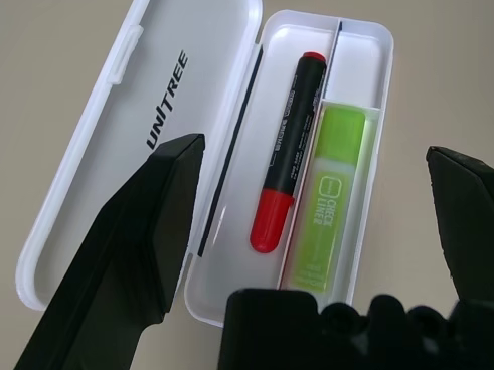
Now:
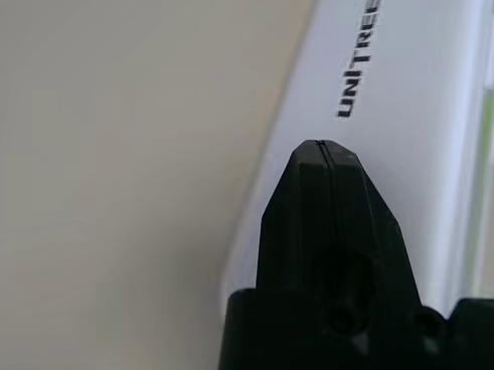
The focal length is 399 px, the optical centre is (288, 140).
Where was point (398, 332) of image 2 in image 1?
on the gripper
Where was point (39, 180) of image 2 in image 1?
[26, 210]
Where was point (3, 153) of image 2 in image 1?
out of view
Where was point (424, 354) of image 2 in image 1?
on the gripper
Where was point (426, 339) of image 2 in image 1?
on the gripper
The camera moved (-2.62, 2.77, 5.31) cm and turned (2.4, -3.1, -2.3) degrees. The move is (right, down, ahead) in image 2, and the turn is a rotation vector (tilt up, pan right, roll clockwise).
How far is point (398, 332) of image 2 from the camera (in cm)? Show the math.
In image 1: it moves with the camera, so can't triangulate
Depth ≈ 6.0 cm
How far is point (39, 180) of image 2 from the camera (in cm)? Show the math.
In image 1: (26, 210)
Lens distortion: small
Corrected for the turn = (26, 210) rotated by (-2.4, 3.1, 2.3) degrees = (51, 215)
Parallax in y = 215 − 180 = 35 px
Pixels from centre = 215 − 140 = 75 px
Depth = (focal length × move down − pixels from centre × move ahead) / parallax = (399 × 2.77 − 75 × 5.31) / 35 = (1105.23 − 398.25) / 35 = 706.98 / 35 = 20.2 cm
